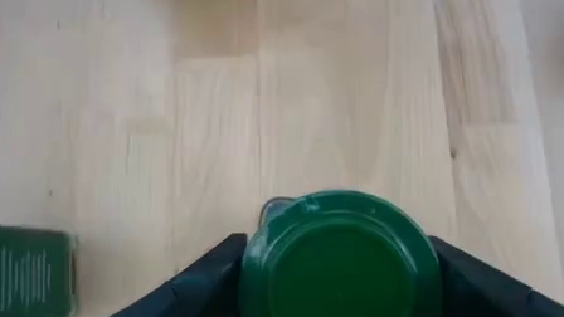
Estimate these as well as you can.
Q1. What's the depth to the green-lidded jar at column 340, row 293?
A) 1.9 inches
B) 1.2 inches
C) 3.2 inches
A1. C

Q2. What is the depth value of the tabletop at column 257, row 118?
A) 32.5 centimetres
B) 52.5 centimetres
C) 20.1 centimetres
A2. C

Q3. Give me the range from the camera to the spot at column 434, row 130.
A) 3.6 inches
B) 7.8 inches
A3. B

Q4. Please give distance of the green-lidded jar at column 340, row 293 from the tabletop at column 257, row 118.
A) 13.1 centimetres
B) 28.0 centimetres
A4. A

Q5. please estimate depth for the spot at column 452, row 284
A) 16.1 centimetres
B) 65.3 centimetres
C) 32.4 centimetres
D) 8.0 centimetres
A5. D

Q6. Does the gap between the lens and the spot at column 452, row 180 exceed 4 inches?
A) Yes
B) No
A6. A

